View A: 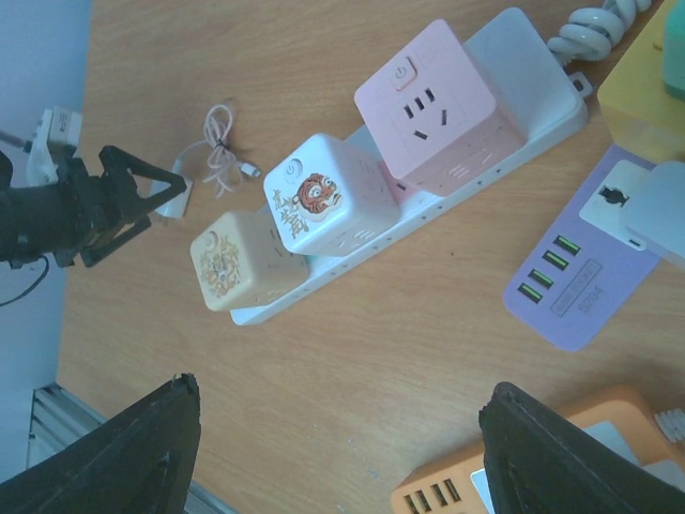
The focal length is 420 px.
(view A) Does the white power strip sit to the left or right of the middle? right
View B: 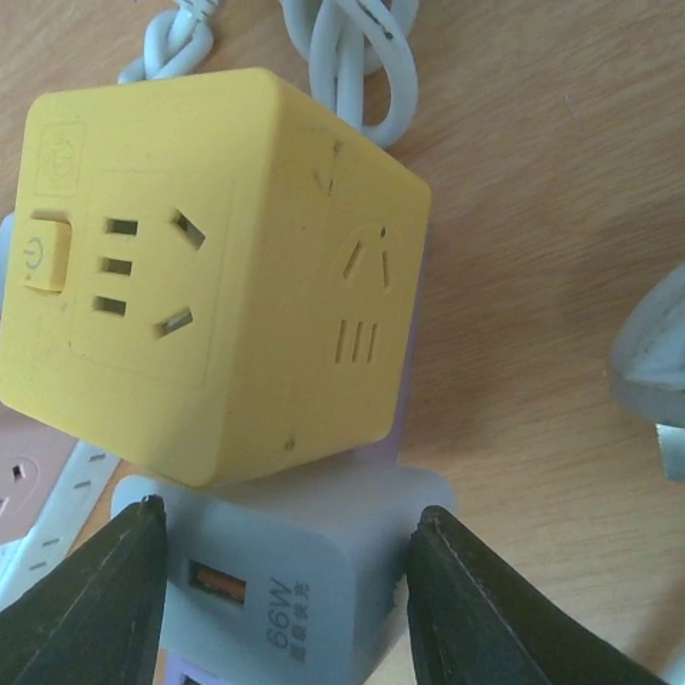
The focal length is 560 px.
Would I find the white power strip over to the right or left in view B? left
